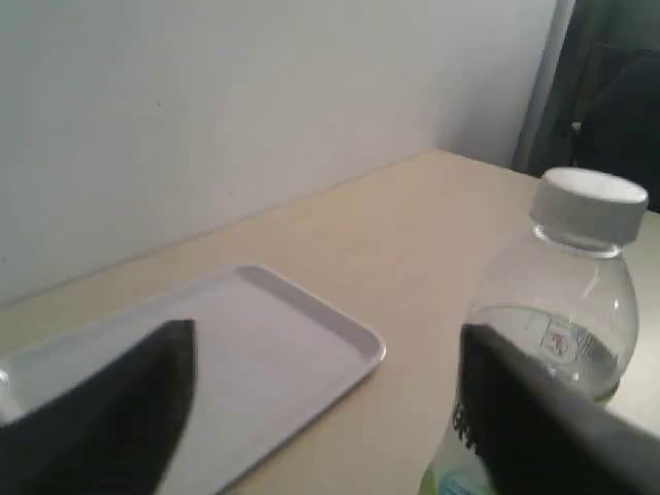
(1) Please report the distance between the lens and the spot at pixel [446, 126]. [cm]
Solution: 99.8 centimeters
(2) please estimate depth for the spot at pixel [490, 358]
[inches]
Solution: 3.8 inches
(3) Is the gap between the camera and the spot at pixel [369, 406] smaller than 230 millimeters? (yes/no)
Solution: no
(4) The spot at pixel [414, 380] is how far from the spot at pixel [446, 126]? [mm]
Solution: 680 millimeters
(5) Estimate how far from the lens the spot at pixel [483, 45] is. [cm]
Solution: 98.0 centimeters
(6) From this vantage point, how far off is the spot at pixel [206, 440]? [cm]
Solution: 35.7 centimeters
